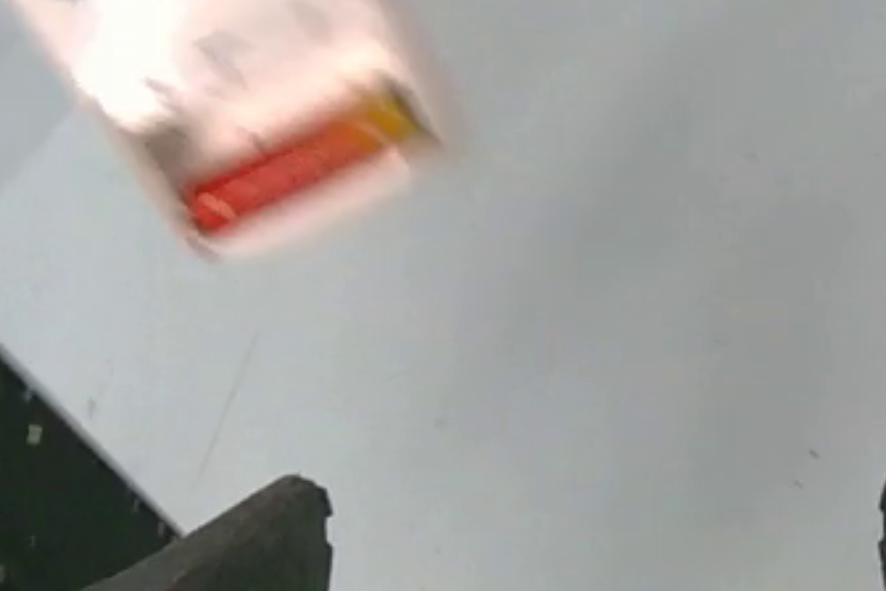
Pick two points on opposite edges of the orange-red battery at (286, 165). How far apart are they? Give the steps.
Physical size ≈ 4.2 cm
Edge pixels: (188, 213), (408, 106)
Size in the image = √((408 − 188)² + (213 − 106)²) = 245 px
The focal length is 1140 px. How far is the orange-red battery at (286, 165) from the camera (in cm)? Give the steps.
Depth = focal length × physical size ÷ size in the image = 1140 × 4.2 ÷ 245 = 19.5 cm
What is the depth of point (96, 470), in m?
0.423
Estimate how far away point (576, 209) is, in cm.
40.8
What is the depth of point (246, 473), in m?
0.415
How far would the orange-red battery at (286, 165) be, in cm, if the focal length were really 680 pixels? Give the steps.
Depth = focal length × physical size ÷ size in the image = 680 × 4.2 ÷ 245 = 11.7 cm
